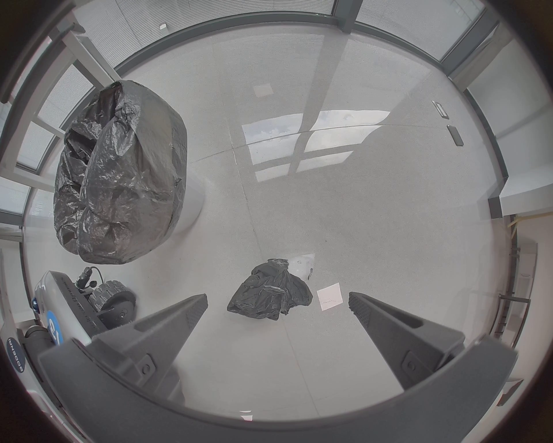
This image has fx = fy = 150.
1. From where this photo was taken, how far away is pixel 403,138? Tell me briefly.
The camera is separated from pixel 403,138 by 361 millimetres.
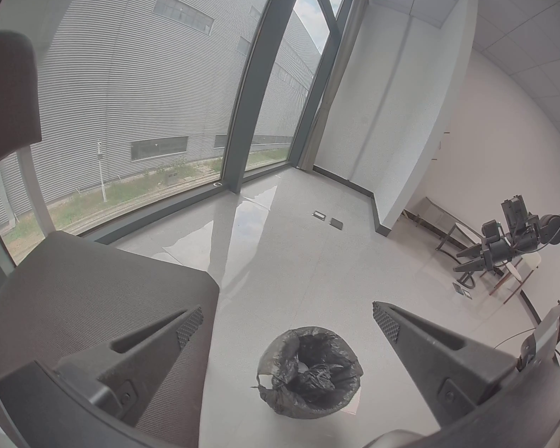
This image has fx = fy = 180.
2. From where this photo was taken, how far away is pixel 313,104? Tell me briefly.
The camera is separated from pixel 313,104 by 2219 millimetres.
